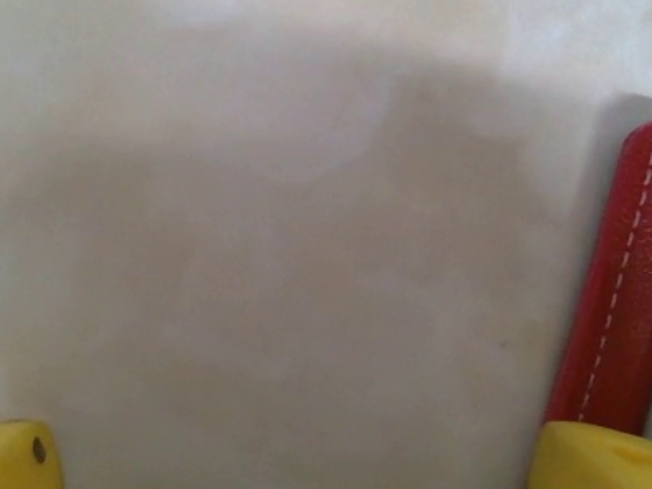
- depth reading for the spot at <624, 152>: 9.3 cm.
- viewer distance to the spot at <494, 330>: 9.5 cm.
- depth reading for the spot at <55, 17>: 8.4 cm.
- the spot at <451, 359> z-depth: 9.5 cm.
- the spot at <125, 114> depth: 8.7 cm.
